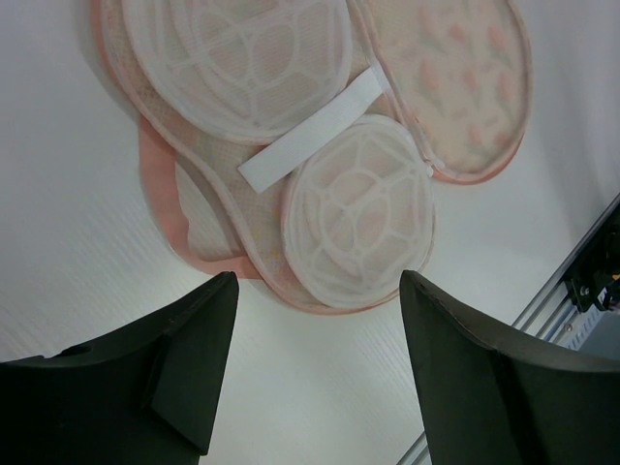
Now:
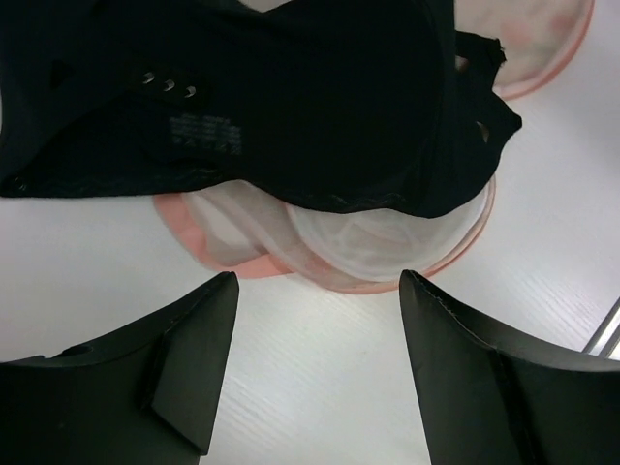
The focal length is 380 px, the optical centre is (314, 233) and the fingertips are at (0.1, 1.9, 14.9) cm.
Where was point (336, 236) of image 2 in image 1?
[309, 257]
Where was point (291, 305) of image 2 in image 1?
[248, 311]
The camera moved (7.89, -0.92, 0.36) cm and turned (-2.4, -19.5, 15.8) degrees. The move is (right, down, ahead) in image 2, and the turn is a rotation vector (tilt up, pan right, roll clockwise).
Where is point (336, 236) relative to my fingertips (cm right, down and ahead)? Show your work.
Match in image 1: (309, 257)
Lens distortion: small
Without the rotation = (309, 257) rotated by (2.4, 19.5, -15.8) degrees = (446, 224)
Parallax in x = 446 − 336 = 110 px
Pixels from centre = 446 − 314 = 132 px
Depth = (focal length × move right − pixels from centre × move ahead) / parallax = (380 × 7.89 − 132 × 0.36) / 110 = (2998.2 − 47.52) / 110 = 2950.68 / 110 = 26.8 cm
Right of the camera = (x − centre x) × depth / focal length = (336 − 314) × 26.8 / 380 = 1.6 cm
Down from the camera = (y − centre y) × depth / focal length = (236 − 233) × 26.8 / 380 = 0.2 cm
From the fingertips = (right, down, depth) − fingertips = (1.6, 0.2, 26.8) − (0.1, 1.9, 14.9) = (1.5, -1.7, 11.9) cm
Is that point where the fingertips would close? no
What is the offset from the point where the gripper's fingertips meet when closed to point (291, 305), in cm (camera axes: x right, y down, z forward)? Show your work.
Match in image 1: (248, 311)
Lens distortion: small
Without the rotation = (248, 311) rotated by (2.4, 19.5, -15.8) degrees = (399, 292)
Parallax in x = 399 − 291 = 108 px
Pixels from centre = 399 − 314 = 85 px
Depth = (focal length × move right − pixels from centre × move ahead) / parallax = (380 × 7.89 − 85 × 0.36) / 108 = (2998.2 − 30.6) / 108 = 2967.6 / 108 = 27.5 cm
Right of the camera = (x − centre x) × depth / focal length = (291 − 314) × 27.5 / 380 = -1.7 cm
Down from the camera = (y − centre y) × depth / focal length = (305 − 233) × 27.5 / 380 = 5.2 cm
From the fingertips = (right, down, depth) − fingertips = (-1.7, 5.2, 27.5) − (0.1, 1.9, 14.9) = (-1.8, 3.3, 12.6) cm
Is that point where the fingertips would close? no
